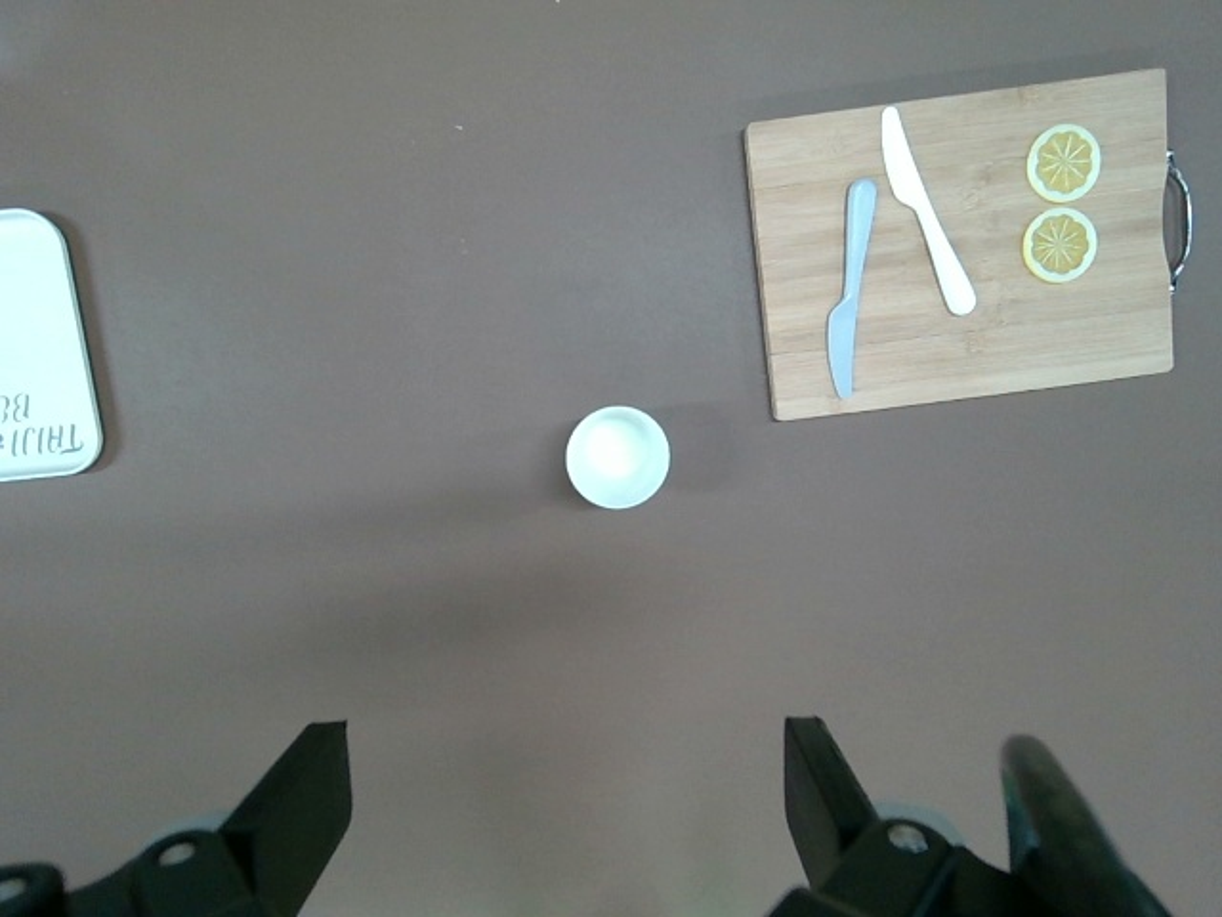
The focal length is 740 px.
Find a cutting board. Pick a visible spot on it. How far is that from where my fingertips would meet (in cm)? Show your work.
Where the fingertips would meet: pixel (566, 730), depth: about 16.4 cm
Cutting board: pixel (1096, 325), depth: about 60.6 cm
Forward = object depth - fingertip depth = 60.6 - 16.4 = 44.2 cm
Right of the fingertips: about 40.9 cm
Down from the fingertips: about -17.2 cm
Distance = sqrt(forward^2 + right^2 + down^2) = sqrt(44.2^2 + 40.9^2 + (-17.2)^2) = 62.6 cm
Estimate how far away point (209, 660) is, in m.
0.653
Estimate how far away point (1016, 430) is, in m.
0.627
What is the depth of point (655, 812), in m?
0.670
